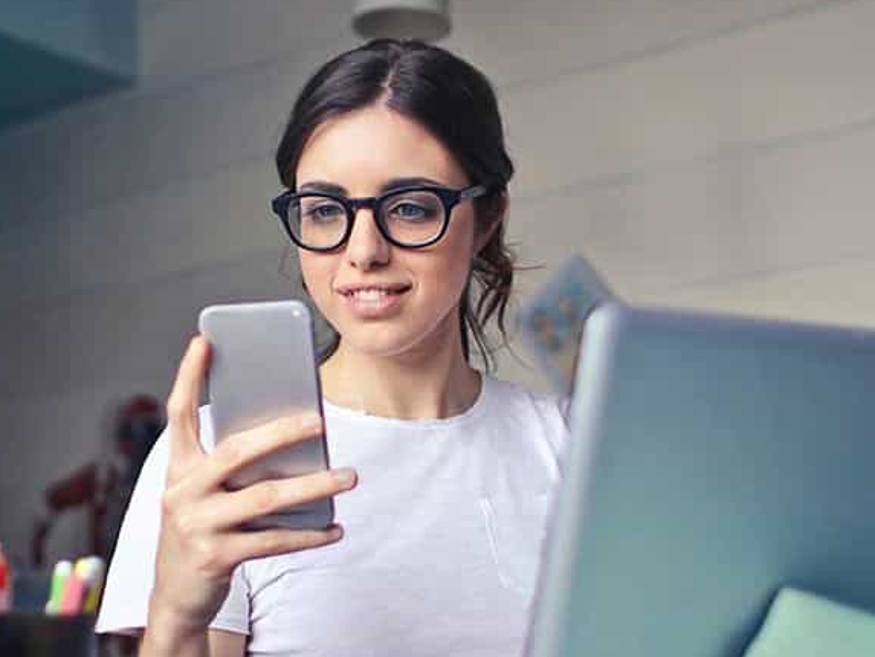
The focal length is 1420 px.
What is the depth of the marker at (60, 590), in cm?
88.7
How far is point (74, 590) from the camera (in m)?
0.823
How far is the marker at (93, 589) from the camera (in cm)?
86.4
